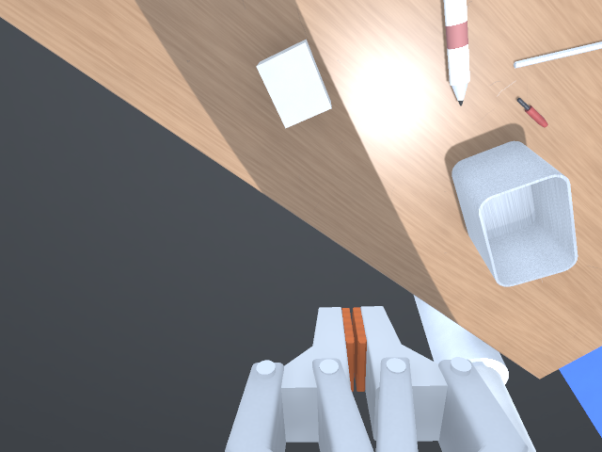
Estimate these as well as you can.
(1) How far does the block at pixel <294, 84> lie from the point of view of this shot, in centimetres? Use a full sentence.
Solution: In camera coordinates, the block at pixel <294, 84> has a depth of 31.5 cm.
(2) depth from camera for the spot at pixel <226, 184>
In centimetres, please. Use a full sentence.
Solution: From the lens, the spot at pixel <226, 184> is about 142.7 cm away.
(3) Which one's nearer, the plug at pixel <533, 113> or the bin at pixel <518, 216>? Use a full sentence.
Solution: Comparing how far the plug at pixel <533, 113> and the bin at pixel <518, 216> are from the camera, the nearer is the plug.
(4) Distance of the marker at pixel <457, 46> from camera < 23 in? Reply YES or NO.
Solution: YES.
